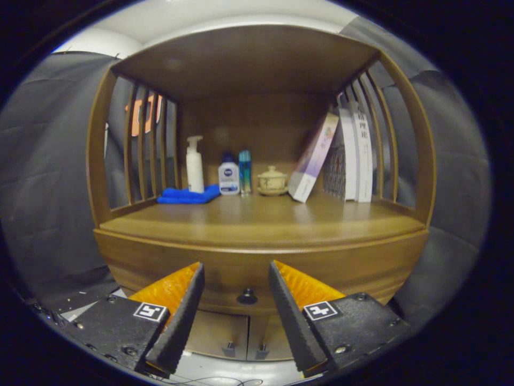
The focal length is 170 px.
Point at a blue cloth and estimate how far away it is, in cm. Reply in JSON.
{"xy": [188, 195], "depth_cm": 40.8}
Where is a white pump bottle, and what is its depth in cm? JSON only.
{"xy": [194, 165], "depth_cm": 46.6}
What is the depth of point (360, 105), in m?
0.268
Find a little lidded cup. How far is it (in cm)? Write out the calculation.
Position in the image: (272, 180)
Endpoints: (257, 180), (287, 180)
Size in pixels = 287 - 257 = 30 px
Physical size: about 7.8 cm
Distance = focal length * physical size / size in pixels = 170 * 7.8 / 30 = 44.2 cm
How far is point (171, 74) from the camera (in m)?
0.292
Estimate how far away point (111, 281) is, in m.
0.787
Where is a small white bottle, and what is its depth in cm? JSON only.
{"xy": [228, 176], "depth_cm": 48.7}
